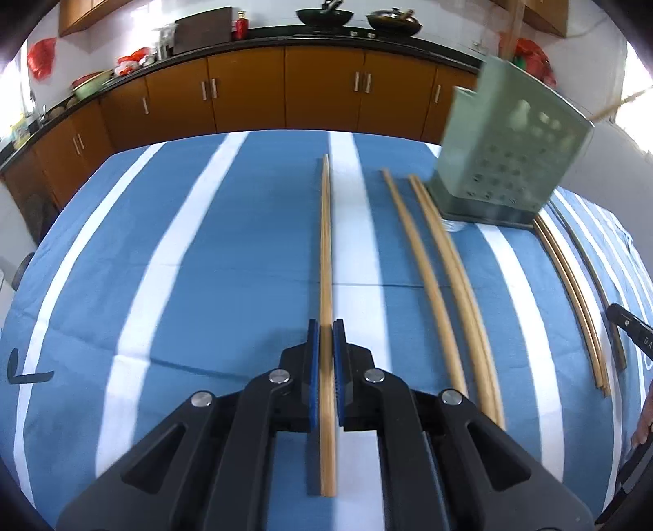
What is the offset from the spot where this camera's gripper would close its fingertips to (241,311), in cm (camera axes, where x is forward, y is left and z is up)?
(0.5, 4.8, 0.9)

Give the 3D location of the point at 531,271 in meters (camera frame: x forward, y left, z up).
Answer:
(0.169, -0.183, -0.004)

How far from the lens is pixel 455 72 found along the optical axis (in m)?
0.90

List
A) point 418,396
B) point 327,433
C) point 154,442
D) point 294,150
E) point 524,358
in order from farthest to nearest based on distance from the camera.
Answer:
1. point 294,150
2. point 524,358
3. point 327,433
4. point 418,396
5. point 154,442

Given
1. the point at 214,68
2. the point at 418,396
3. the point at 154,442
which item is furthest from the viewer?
the point at 214,68

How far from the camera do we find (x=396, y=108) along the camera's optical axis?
1107 mm

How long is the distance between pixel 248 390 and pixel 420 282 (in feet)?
0.41

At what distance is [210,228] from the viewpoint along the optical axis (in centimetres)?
17.4

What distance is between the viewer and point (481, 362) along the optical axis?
4.62 inches

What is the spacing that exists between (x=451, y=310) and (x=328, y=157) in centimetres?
19.4

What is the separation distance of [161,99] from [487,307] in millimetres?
1558

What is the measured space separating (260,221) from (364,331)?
10.9 centimetres

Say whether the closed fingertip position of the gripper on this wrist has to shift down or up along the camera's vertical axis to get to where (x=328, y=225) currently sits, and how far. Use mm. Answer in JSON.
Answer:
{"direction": "up", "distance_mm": 64}

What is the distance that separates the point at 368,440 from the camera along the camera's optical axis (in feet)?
0.32

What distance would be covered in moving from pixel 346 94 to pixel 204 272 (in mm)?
1266

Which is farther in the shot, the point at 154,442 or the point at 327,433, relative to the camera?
the point at 327,433

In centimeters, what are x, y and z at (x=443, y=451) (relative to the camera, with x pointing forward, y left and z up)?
(4.8, -3.2, -5.0)

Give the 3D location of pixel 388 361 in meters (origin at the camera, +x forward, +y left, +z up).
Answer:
(0.123, -0.033, -0.050)

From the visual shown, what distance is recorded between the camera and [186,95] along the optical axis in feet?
3.05

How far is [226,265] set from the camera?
0.15m

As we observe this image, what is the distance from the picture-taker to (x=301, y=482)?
0.08 meters

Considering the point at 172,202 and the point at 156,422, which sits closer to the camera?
the point at 156,422

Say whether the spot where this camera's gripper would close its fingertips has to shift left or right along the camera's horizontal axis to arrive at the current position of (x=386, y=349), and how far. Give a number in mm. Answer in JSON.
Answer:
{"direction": "right", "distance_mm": 33}

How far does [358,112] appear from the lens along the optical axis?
3.712 feet

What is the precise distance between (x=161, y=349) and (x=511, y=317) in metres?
0.23

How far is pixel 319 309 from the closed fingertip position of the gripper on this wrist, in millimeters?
15

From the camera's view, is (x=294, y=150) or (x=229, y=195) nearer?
(x=229, y=195)
